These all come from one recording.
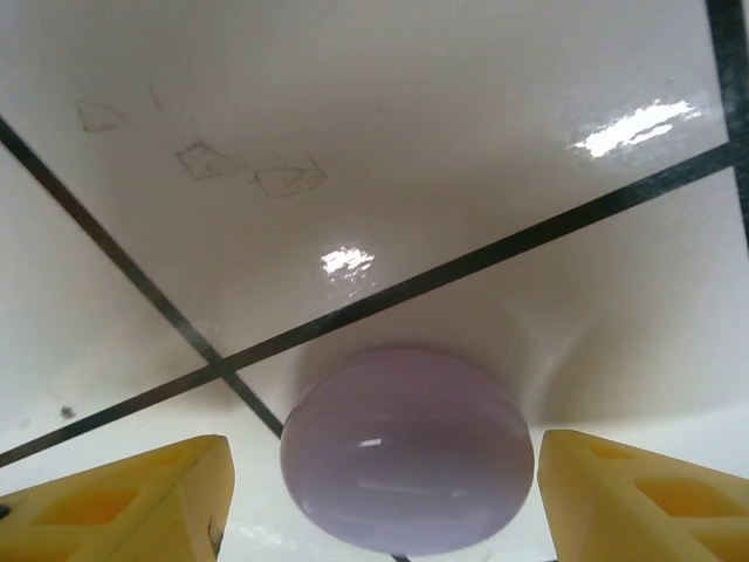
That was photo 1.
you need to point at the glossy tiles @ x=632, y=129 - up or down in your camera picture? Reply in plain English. From the wrist cam's viewpoint, getting the tool on the glossy tiles @ x=632, y=129 means going up.
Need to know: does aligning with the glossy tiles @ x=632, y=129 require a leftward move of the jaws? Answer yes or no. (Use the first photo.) no
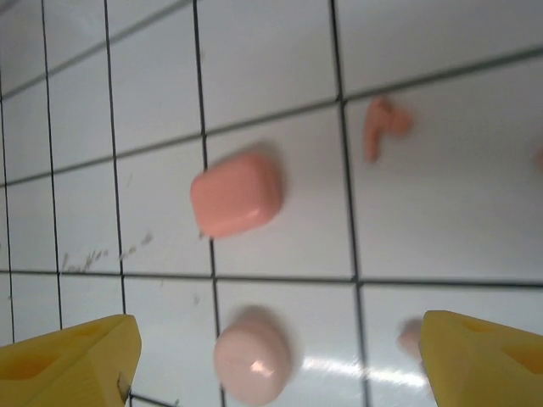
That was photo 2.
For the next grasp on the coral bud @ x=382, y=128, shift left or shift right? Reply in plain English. The coral bud @ x=382, y=128 lies to the gripper's right.
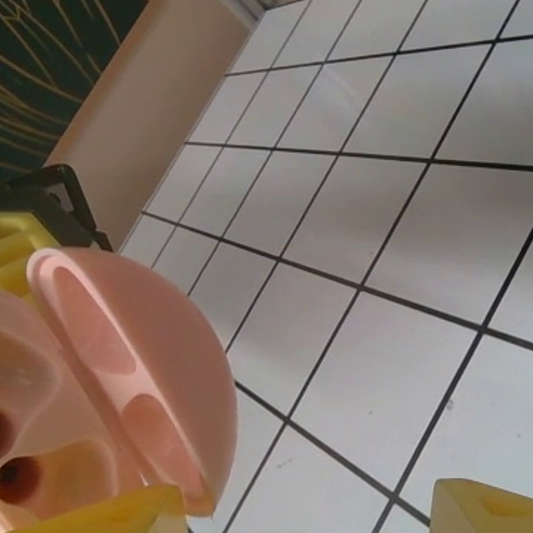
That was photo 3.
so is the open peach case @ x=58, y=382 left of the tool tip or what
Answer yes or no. yes
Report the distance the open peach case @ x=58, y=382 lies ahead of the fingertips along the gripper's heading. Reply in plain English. The approach depth from the fingertips to the open peach case @ x=58, y=382 is about 0.006 m.
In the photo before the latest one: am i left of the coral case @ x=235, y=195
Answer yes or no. no
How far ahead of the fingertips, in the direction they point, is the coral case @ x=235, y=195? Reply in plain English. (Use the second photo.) For the fingertips to be even with the coral case @ x=235, y=195, the arm must advance 0.115 m.
